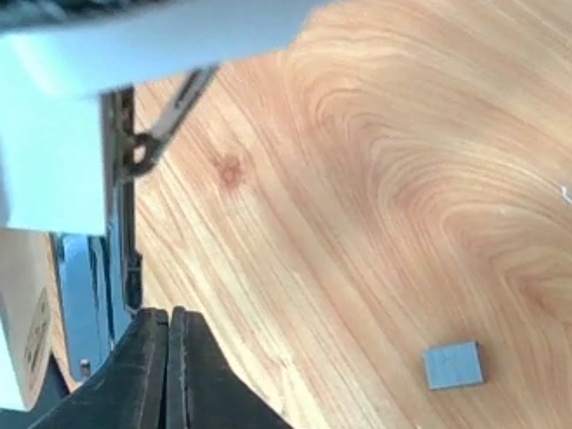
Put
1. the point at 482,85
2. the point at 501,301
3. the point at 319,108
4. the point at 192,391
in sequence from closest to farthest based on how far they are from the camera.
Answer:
1. the point at 192,391
2. the point at 501,301
3. the point at 482,85
4. the point at 319,108

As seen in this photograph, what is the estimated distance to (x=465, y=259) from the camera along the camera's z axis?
10.06 inches

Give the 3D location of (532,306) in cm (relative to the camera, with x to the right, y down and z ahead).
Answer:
(7.4, 2.9, 24.2)

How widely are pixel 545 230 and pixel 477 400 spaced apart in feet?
0.187

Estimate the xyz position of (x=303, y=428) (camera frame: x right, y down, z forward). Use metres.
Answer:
(0.005, 0.075, 0.262)

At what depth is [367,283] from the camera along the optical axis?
268mm

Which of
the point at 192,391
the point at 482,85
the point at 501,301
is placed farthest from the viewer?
the point at 482,85

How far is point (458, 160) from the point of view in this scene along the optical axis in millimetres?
266

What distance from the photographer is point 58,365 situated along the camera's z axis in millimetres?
324

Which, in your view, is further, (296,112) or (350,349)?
(296,112)

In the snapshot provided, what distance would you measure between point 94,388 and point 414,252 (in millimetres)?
180

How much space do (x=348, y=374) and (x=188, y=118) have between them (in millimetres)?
134

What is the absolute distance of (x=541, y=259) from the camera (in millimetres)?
245

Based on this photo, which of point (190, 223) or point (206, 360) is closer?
point (206, 360)

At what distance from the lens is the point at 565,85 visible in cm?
25.8

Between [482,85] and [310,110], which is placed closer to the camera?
[482,85]

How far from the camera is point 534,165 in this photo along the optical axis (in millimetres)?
255

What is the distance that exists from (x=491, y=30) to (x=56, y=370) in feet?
0.734

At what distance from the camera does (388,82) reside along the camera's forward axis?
0.946 ft

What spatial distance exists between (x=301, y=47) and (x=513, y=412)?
6.34 inches

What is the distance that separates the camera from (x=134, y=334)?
123 mm

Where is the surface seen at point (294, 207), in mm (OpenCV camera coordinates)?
(2, -2, 291)
